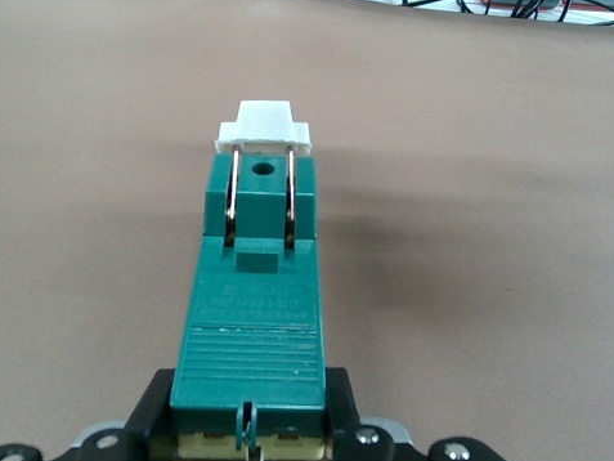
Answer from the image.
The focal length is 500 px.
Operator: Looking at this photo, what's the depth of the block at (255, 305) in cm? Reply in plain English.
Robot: It's 15.8cm away.
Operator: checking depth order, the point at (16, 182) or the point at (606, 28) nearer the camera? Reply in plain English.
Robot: The point at (16, 182) is the nearer one.
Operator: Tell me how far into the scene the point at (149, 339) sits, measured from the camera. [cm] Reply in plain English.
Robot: I'd say 18.0cm.
